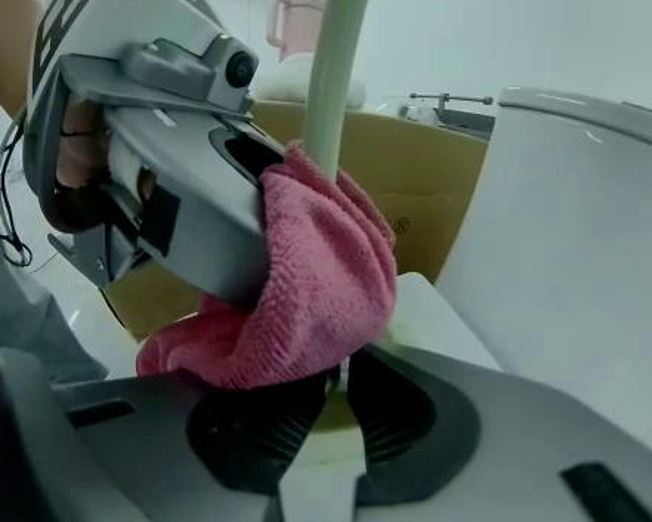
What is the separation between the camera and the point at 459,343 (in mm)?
234

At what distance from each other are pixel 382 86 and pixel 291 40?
2.174 ft

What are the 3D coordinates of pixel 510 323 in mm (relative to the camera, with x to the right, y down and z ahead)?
(223, 83, 223)

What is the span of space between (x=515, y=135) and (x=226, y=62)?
29.7cm

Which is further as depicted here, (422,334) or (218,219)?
(422,334)

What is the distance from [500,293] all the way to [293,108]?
0.35 m

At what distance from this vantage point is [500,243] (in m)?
0.23

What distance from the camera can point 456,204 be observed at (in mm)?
405

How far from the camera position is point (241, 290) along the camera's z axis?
0.08 m

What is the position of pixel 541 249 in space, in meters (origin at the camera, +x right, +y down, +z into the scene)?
(0.230, -0.005, 0.180)

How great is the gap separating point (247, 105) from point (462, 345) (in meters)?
0.31

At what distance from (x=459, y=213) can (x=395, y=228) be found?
0.16 meters

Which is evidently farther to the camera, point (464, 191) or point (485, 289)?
point (464, 191)

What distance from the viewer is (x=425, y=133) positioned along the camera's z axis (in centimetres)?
30.0

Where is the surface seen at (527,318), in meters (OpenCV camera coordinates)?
(0.228, 0.074, 0.202)

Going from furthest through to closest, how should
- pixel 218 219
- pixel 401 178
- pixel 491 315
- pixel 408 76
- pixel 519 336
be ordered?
1. pixel 408 76
2. pixel 401 178
3. pixel 491 315
4. pixel 519 336
5. pixel 218 219

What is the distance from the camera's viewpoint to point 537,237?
7.23 inches

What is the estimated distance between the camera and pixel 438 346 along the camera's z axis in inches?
9.22

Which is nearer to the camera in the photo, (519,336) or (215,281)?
(215,281)

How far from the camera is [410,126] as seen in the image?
289 millimetres

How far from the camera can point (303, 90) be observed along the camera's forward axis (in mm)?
250

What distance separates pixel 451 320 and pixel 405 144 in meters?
0.27

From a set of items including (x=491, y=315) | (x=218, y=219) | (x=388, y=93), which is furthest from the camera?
(x=388, y=93)
